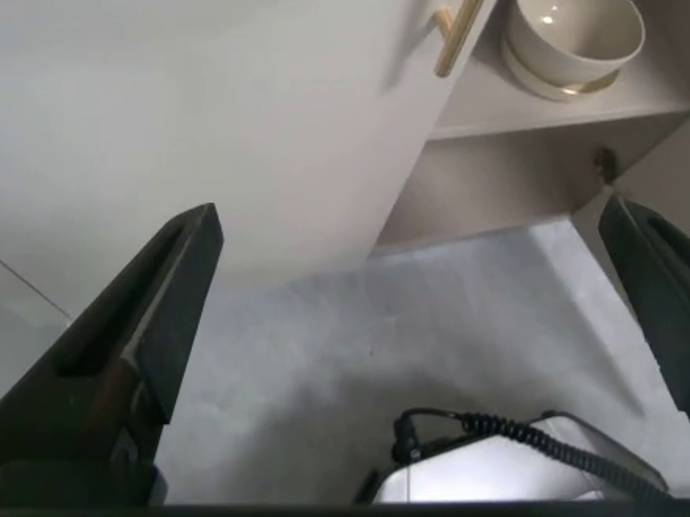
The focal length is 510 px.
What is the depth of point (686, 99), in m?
0.620
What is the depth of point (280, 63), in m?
0.338
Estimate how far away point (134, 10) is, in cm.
26.7
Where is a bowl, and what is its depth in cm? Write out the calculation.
Location: (576, 21)
Opposite edges: (510, 10), (642, 45)
Apparent size = √((642 - 510)² + (45 - 10)²) = 137 px
True size ≈ 15.1 cm
Depth = focal length × true size / apparent size = 510 × 15.1 / 137 = 56.2 cm
